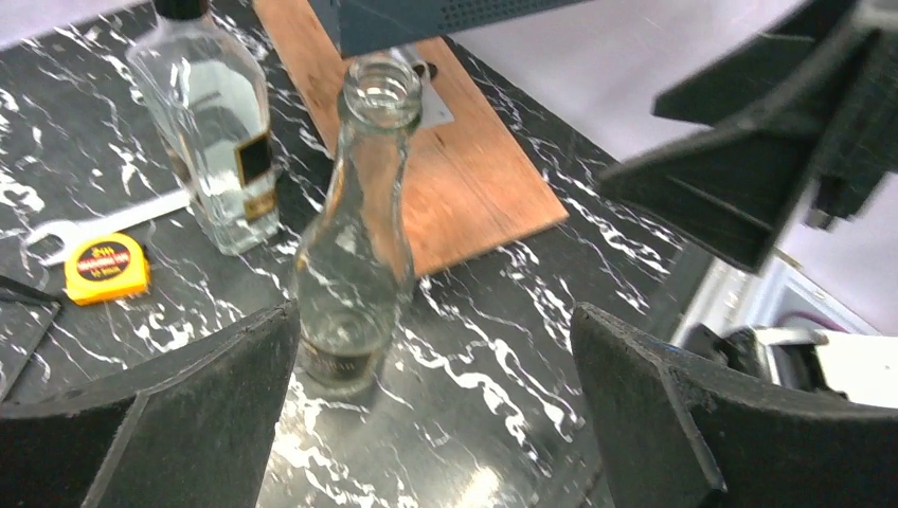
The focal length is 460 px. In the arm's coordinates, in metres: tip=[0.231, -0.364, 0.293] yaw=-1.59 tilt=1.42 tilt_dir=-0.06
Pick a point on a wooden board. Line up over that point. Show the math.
Wooden board: at (481, 201)
Spot straight below the gripper: (357, 443)
Offset right in the image ≈ 0.112 m
Offset up in the image ≈ 0.257 m
Image right, in the arm's axes = (cos(yaw), sin(yaw)) = (cos(-1.59), sin(-1.59)) = (-0.019, -1.000)
Image up, in the arm's axes = (-sin(yaw), cos(yaw)) = (1.000, -0.019)
Move = offset right × image right + offset up × image up = 0.112 × (-0.019, -1.000) + 0.257 × (1.000, -0.019) = (0.255, -0.117) m
New position = tip + move = (0.231, -0.364) + (0.255, -0.117) = (0.486, -0.481) m
Length of the move = √(0.255² + (-0.117)²) = 0.281 m
Lined up already (within 0.02 m)? 0.281 ≥ 0.02, so no
